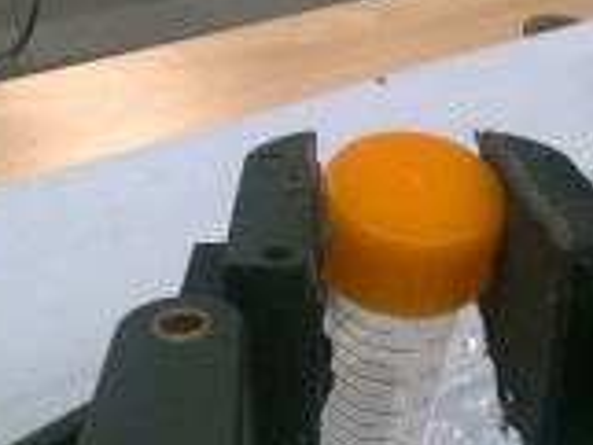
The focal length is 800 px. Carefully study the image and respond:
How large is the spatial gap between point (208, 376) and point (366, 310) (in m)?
0.03

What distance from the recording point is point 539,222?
0.280ft

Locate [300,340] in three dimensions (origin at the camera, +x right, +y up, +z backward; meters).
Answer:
(0.000, -0.011, -0.079)

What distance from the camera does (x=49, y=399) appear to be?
9.87 inches

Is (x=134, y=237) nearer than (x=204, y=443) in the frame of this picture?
No

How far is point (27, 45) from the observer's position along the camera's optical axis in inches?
64.69

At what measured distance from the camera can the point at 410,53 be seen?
449 mm

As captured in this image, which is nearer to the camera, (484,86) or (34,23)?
(484,86)

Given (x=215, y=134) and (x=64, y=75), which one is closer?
(x=215, y=134)

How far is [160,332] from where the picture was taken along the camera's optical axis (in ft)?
0.24

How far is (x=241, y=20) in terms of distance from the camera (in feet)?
5.84

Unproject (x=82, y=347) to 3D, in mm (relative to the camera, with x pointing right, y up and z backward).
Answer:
(-70, -41, -266)

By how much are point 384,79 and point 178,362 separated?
13.21 inches

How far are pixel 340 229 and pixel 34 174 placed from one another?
291 mm

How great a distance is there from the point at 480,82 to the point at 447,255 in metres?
0.32

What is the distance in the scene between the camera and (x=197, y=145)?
1.128 ft

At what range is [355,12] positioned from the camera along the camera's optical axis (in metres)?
0.48

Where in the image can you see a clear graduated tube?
(370, 428)
